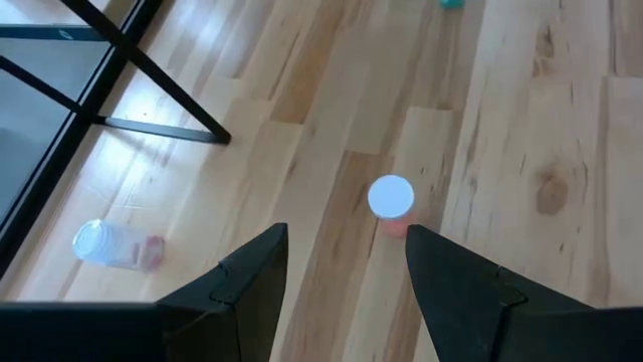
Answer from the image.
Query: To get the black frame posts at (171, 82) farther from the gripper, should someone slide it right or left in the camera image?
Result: Left.
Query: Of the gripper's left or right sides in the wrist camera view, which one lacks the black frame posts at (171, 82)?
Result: Right.
